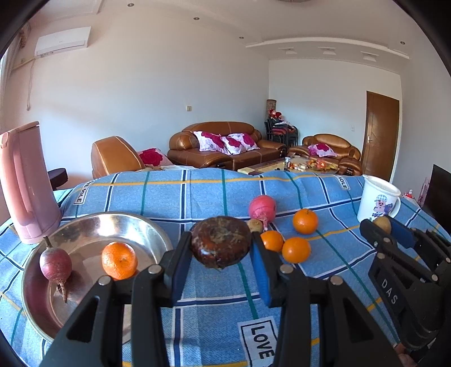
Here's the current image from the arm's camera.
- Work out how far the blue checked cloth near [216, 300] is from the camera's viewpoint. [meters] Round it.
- 0.16 m
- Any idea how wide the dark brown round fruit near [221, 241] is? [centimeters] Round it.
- 4 cm
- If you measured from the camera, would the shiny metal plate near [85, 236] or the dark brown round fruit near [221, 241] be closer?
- The dark brown round fruit
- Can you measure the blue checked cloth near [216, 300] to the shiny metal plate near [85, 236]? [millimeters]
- 237 mm
